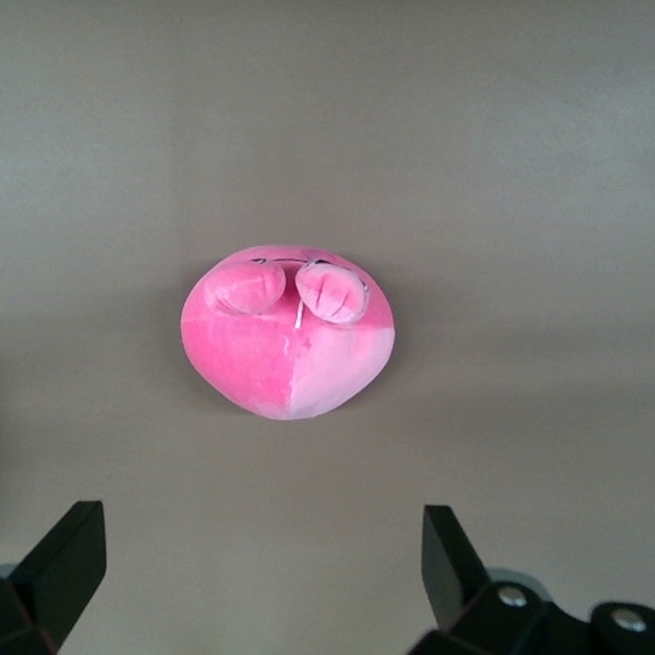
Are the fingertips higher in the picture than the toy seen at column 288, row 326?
no

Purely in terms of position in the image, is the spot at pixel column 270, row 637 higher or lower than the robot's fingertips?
lower

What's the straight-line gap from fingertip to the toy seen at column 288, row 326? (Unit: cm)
24.8

